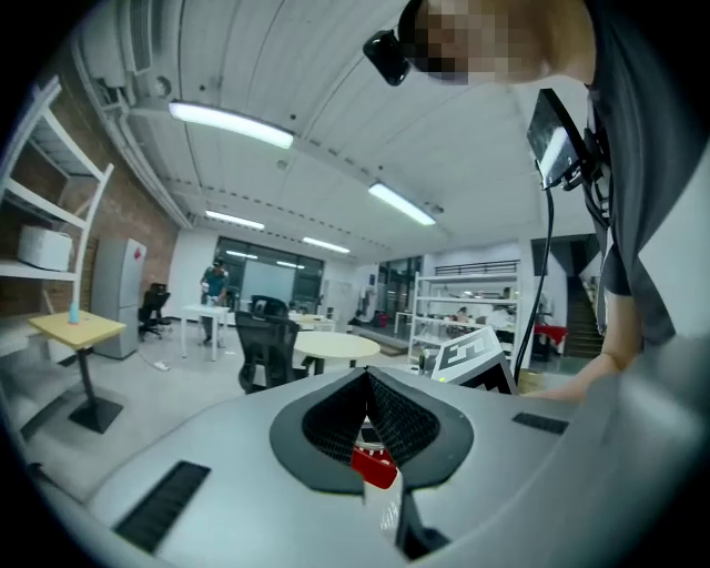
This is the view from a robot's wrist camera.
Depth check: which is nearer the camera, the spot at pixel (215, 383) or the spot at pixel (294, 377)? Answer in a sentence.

The spot at pixel (294, 377) is in front.

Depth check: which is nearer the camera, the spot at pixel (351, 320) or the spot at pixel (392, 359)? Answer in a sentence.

The spot at pixel (392, 359) is in front.

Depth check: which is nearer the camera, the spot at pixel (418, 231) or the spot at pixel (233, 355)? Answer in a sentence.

The spot at pixel (233, 355) is in front.

